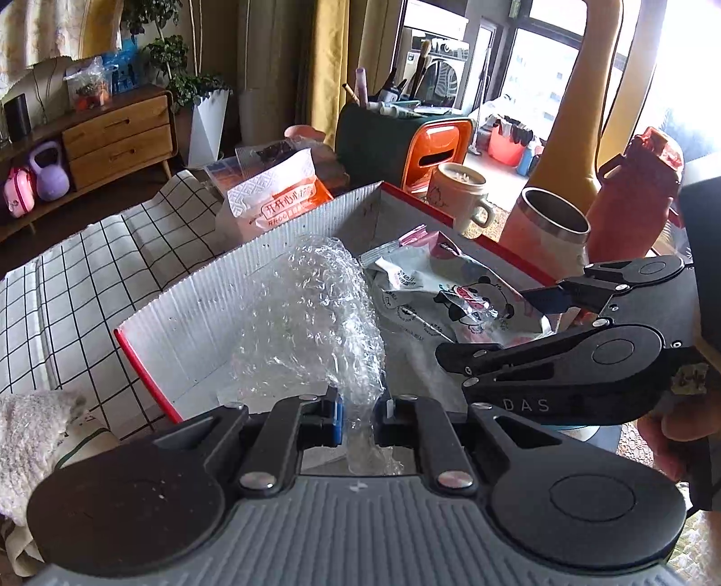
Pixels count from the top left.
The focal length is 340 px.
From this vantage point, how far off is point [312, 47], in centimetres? 111.9 cm
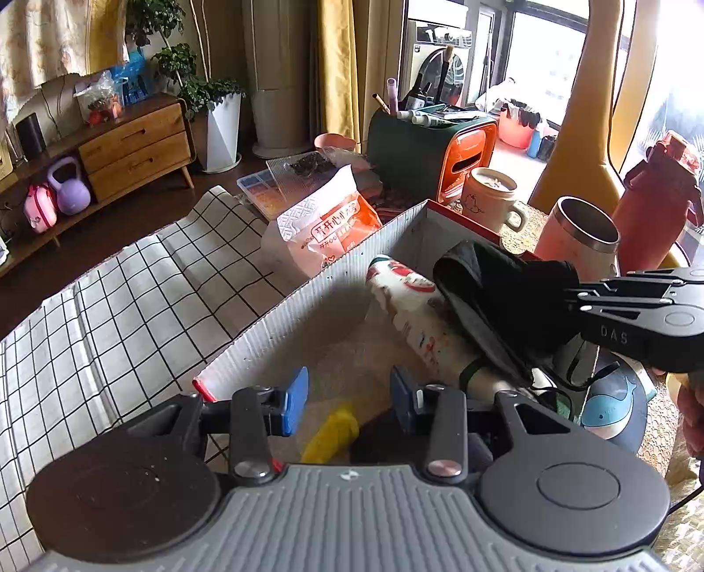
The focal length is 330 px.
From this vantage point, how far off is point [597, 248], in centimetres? 25.0 cm
